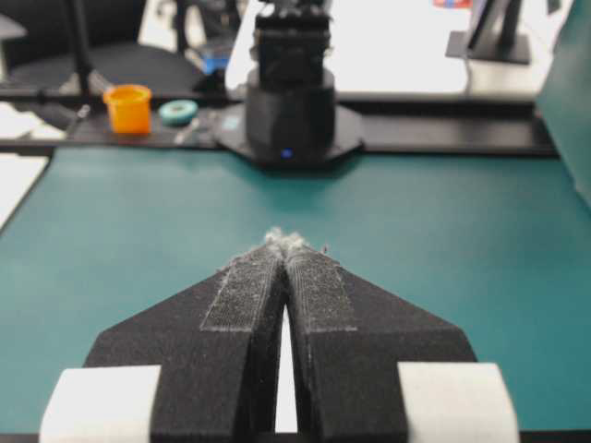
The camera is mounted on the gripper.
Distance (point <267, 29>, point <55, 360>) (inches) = 16.3
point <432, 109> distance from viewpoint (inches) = 38.6
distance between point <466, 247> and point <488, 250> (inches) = 0.9
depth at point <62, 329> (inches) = 20.5
